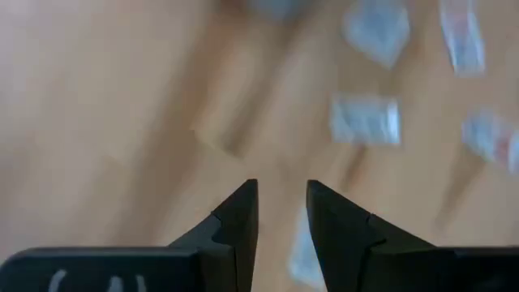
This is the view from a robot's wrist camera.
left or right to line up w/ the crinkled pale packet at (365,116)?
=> Right.
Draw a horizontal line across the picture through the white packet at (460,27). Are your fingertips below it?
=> Yes.
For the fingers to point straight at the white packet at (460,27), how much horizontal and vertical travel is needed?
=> Right by 17.6 cm, up by 7.9 cm.
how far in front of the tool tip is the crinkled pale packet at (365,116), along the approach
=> 13.5 cm.
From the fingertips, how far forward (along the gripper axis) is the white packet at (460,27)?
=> 17.2 cm.
